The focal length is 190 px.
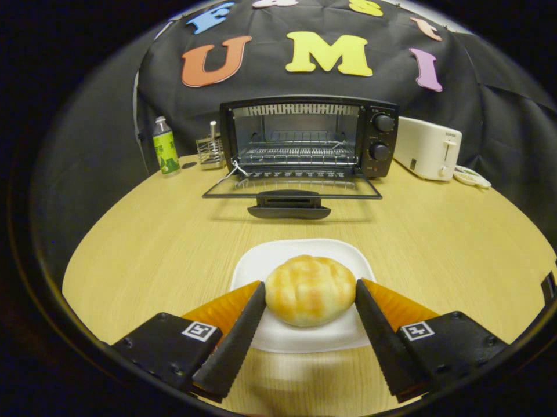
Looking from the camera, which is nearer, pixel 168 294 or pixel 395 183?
pixel 168 294

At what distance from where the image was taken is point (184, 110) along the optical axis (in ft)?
1.950

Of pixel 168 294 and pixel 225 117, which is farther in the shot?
pixel 225 117

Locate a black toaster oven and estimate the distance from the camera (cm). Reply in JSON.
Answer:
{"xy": [307, 136], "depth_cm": 52.3}

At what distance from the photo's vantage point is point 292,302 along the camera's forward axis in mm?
114

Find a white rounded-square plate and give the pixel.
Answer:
[284,257]

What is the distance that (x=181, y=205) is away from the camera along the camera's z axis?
0.338m

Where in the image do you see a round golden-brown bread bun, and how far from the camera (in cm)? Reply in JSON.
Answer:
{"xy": [310, 289], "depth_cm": 11.7}

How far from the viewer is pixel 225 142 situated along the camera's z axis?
34.9 cm

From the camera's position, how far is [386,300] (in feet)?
0.303

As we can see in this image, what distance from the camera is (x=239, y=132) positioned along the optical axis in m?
0.364

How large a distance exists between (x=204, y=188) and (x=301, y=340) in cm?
37.8

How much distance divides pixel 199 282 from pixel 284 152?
368 millimetres

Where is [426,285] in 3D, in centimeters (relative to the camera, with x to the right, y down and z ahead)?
(16.1, 10.2, 14.1)

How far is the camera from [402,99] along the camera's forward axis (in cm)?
51.9

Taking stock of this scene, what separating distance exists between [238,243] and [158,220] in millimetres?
186

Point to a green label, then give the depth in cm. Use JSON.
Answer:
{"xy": [165, 146], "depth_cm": 42.4}

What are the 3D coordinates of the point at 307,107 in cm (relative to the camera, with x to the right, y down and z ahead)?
(4.3, -21.2, 28.9)

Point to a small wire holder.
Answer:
(209, 152)

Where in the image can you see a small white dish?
(472, 176)

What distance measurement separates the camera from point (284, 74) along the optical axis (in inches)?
20.71

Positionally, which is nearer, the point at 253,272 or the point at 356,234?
the point at 253,272

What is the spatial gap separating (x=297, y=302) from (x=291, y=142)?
0.504m
